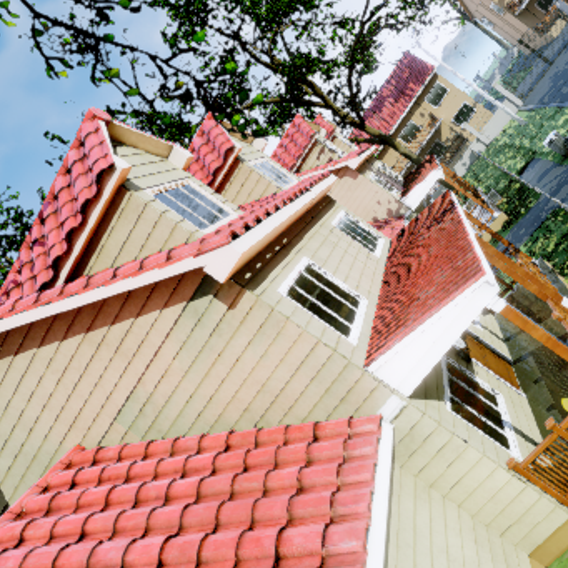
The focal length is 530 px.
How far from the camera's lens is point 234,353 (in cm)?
757

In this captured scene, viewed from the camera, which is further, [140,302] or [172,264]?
[140,302]

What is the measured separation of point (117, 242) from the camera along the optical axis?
26.2 feet

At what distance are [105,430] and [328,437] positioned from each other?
11.6ft

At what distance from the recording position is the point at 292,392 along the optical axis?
7.54 m

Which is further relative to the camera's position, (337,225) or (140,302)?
(337,225)

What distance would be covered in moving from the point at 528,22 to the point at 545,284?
134 feet

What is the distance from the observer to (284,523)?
5744mm

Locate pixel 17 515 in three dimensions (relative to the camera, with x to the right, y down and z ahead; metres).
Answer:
(-3.36, 2.94, 7.31)

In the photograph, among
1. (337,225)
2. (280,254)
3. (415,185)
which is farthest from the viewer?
(415,185)

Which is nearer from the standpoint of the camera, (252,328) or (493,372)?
(252,328)

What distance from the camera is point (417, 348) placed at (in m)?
6.96

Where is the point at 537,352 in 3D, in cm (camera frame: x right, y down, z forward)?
(533, 142, 1073)

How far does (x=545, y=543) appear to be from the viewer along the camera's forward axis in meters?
7.34

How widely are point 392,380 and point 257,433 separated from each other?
202 cm

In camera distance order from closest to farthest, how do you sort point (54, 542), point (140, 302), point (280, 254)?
point (54, 542), point (140, 302), point (280, 254)

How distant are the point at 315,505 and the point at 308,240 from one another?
223 inches

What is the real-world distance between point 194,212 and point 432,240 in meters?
4.70

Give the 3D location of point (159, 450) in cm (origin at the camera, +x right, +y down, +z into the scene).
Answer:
(-173, 236, 791)

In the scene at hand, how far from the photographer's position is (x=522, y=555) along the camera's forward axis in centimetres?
735

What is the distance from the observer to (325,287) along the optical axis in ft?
29.4

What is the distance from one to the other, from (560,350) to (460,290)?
1.51m

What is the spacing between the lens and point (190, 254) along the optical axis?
6.95 metres
